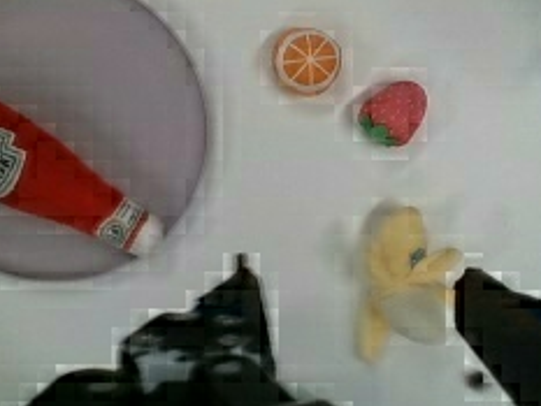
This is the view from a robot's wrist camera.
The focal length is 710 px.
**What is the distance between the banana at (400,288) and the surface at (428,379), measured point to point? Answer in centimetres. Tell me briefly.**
My estimate is 7.9 centimetres.

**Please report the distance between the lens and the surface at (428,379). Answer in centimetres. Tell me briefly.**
Roughly 61.4 centimetres from the viewpoint.

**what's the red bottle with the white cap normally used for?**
It's used for storing and squeezing out ketchup.

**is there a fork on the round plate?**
No, there's no fork on the plate.

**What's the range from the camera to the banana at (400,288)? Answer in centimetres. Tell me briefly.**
60.6 centimetres.

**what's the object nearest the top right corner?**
It's a toy strawberry, red with light dots and a green leafy top.

